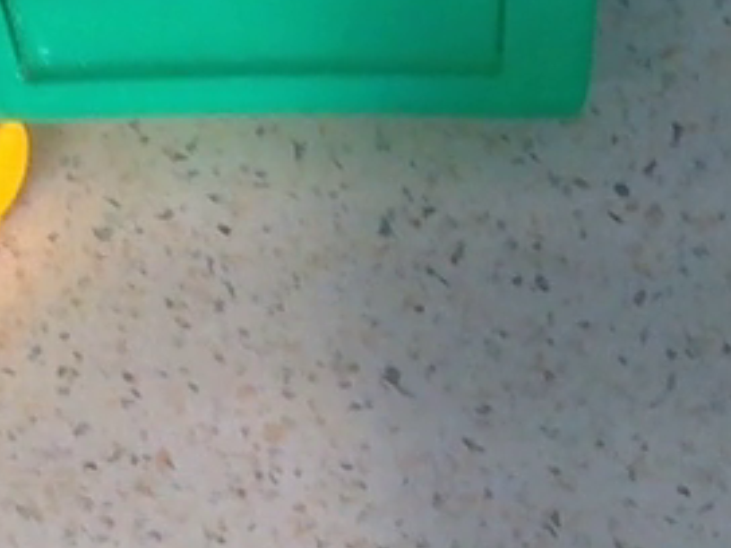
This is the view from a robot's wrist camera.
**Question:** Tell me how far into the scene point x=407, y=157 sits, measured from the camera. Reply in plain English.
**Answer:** It's 0.22 meters away.

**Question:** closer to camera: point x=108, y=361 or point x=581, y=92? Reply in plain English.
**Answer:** The nearer one is point x=581, y=92.

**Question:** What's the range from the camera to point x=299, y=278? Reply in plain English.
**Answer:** About 0.22 meters.

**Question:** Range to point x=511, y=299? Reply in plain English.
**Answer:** Maybe 0.21 meters.

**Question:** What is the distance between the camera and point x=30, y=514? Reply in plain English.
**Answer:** Its depth is about 0.22 meters.

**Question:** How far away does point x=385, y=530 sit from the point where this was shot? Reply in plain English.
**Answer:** Roughly 0.21 meters from the viewpoint.

